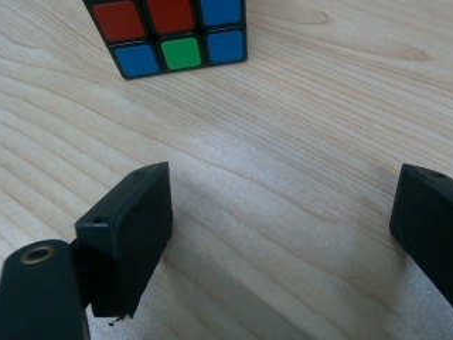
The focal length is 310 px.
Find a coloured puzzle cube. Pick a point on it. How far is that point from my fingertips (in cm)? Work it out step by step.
Where the fingertips would meet: pixel (275, 193), depth ≈ 11.2 cm
Coloured puzzle cube: pixel (164, 36), depth ≈ 11.9 cm
Forward = object depth − fingertip depth = 11.9 − 11.2 = 0.7 cm
Right of the fingertips ≈ -4.2 cm
Down from the fingertips ≈ -6.1 cm
Distance = √(forward² + right² + down²) = √(0.7² + (-4.2)² + (-6.1)²) = 7.4 cm
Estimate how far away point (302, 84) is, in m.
0.13
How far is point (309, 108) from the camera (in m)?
0.13
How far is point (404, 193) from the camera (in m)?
0.08
